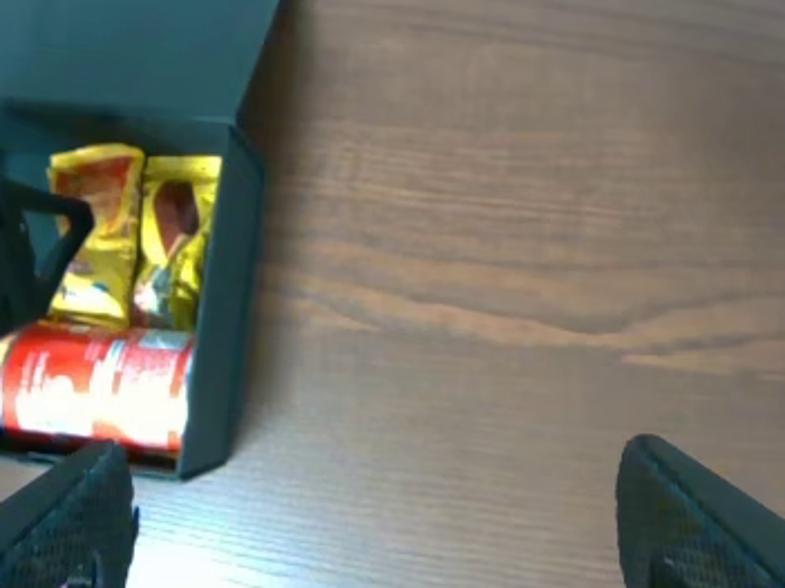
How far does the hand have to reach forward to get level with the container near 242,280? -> 30.2 cm from the fingertips.
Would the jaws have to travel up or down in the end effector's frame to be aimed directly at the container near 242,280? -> Move down.
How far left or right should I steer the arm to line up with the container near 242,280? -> I'd say 7.3 cm left.
